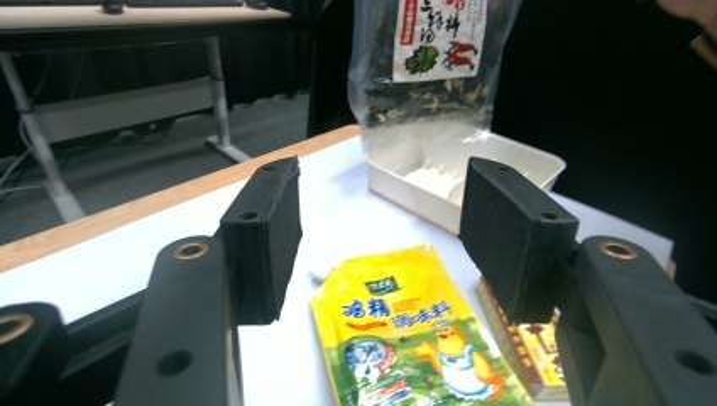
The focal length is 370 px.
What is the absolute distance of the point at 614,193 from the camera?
0.685 meters

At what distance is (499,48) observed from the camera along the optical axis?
39.6cm

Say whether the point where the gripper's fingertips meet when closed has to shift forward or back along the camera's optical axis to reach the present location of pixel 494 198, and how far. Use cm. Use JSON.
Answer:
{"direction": "back", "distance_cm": 1.8}

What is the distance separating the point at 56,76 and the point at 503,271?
2.158 meters

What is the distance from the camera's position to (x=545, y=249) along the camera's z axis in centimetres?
7.9

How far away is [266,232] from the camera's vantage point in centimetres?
7.9

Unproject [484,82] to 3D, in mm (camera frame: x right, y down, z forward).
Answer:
(140, -135, 406)

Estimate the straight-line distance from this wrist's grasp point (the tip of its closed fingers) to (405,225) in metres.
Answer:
0.374

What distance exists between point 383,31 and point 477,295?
0.281 m

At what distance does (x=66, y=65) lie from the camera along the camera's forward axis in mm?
1644

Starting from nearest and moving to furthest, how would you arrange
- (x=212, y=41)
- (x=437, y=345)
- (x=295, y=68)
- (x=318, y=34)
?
(x=437, y=345) → (x=318, y=34) → (x=212, y=41) → (x=295, y=68)

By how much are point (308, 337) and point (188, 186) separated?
1.054 ft

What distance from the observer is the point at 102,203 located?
154.5cm

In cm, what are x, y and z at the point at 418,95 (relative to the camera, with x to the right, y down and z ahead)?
(6.4, -11.4, 38.7)

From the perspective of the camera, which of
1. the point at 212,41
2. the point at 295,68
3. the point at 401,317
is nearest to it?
the point at 401,317

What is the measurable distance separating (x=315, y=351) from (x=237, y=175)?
1.106 ft

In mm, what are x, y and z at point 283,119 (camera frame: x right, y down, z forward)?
(-499, -561, 2445)

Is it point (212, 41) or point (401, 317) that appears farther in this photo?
point (212, 41)

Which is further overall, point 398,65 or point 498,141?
point 498,141

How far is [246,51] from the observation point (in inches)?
92.63

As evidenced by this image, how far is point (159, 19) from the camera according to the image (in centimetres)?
107.7

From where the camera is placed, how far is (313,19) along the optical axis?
132.6 centimetres

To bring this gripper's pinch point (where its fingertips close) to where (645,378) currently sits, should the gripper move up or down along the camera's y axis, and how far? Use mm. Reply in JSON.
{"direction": "down", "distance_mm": 21}

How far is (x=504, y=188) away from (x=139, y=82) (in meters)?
2.222

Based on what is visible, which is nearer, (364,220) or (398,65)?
(398,65)

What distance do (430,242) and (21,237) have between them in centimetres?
160.0

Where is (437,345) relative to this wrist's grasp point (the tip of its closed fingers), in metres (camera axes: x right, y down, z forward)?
(0.057, 0.119, 0.199)
